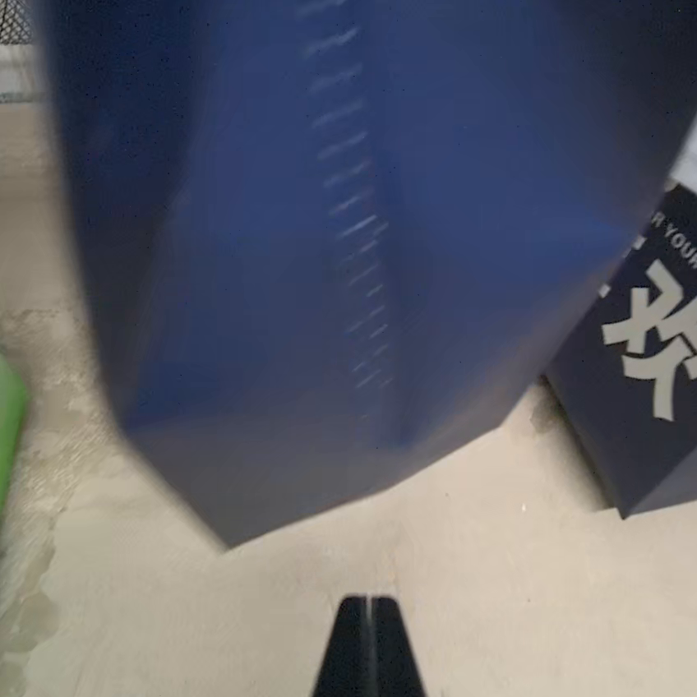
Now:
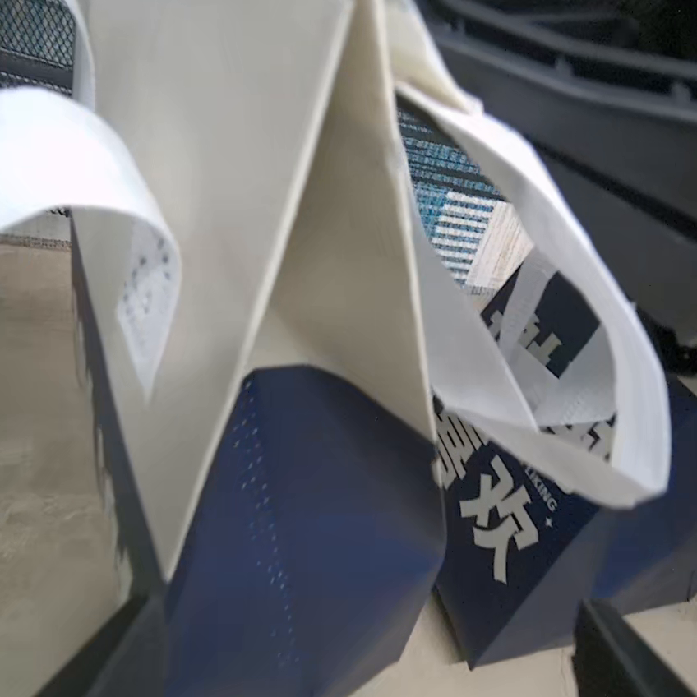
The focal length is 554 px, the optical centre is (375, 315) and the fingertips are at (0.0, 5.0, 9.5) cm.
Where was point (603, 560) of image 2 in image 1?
out of view
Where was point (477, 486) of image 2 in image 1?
[628, 304]
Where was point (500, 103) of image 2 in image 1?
out of view
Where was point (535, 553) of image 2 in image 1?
out of view
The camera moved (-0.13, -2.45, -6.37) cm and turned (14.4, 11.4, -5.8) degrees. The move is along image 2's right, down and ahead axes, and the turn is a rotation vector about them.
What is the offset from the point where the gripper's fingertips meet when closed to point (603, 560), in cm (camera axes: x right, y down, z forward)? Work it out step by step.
In image 1: out of view, so can't triangulate
Estimated depth ≈ 26.8 cm
Right of the camera ≈ 11.1 cm
Down from the camera ≈ 11.2 cm
From the fingertips = (right, down, depth) - fingertips = (11.1, 11.2, 26.8) - (0.0, 5.0, 9.5) = (11.1, 6.2, 17.3) cm
Between the fingers? no
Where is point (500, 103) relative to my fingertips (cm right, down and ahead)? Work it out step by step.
In image 1: out of view, so can't triangulate
Estimated depth ≈ 7.7 cm
Right of the camera = (x - centre x) × depth / focal length = (500 - 375) × 7.7 / 554 = 1.7 cm
Down from the camera = (y - centre y) × depth / focal length = (103 - 315) × 7.7 / 554 = -2.9 cm
From the fingertips = (right, down, depth) - fingertips = (1.7, -2.9, 7.7) - (0.0, 5.0, 9.5) = (1.7, -7.9, -1.8) cm
Between the fingers? no
